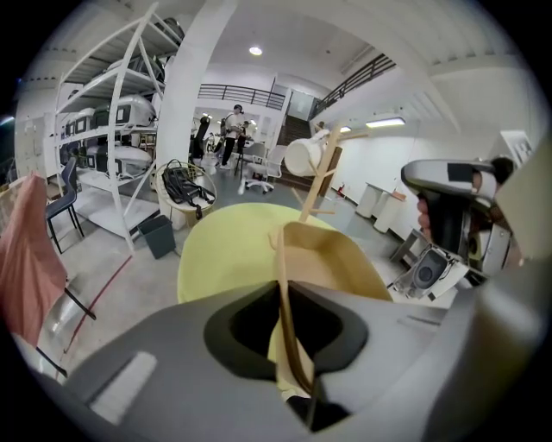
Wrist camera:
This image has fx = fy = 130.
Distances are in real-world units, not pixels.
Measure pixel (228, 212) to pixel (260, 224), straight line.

~12.3 cm

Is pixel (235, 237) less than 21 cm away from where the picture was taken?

No

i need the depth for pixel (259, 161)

~233.6 cm

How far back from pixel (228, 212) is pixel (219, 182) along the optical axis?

~163.4 cm

